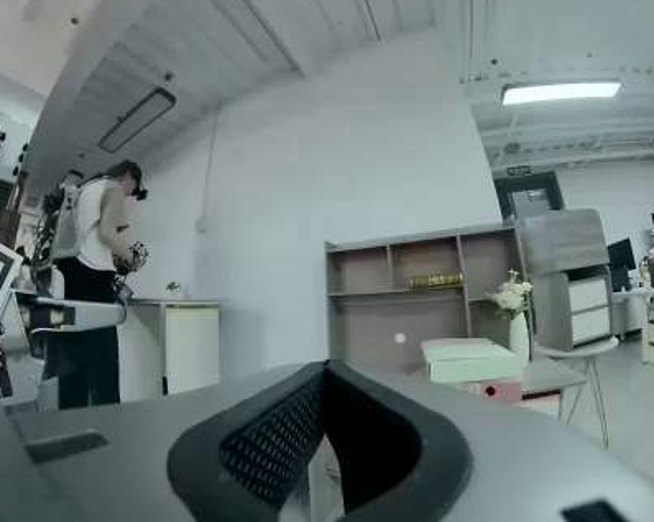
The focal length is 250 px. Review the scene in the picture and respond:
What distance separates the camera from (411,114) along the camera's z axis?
1.27 m

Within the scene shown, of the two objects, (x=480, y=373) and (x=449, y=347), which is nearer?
(x=480, y=373)

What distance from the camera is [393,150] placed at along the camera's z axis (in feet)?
4.23

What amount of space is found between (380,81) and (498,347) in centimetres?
163.4

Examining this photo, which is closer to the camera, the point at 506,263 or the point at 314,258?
the point at 506,263

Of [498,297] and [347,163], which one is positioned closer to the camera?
[498,297]

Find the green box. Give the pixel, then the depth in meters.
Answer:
(472,358), 0.591 meters

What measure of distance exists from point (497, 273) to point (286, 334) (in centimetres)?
112.6

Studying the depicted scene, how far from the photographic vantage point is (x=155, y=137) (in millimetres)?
2265

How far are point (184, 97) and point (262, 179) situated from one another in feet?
4.33

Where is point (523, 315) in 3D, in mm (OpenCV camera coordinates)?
(722, 214, 775)

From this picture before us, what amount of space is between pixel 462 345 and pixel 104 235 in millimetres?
1676

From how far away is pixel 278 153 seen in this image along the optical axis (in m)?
1.60

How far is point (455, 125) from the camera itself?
1170mm

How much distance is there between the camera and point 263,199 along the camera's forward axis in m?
1.58

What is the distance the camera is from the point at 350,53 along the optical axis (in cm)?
151.3

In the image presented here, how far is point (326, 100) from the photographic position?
1520 mm

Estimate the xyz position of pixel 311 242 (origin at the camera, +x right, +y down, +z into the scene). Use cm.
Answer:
(-8.9, -10.7, 140.4)
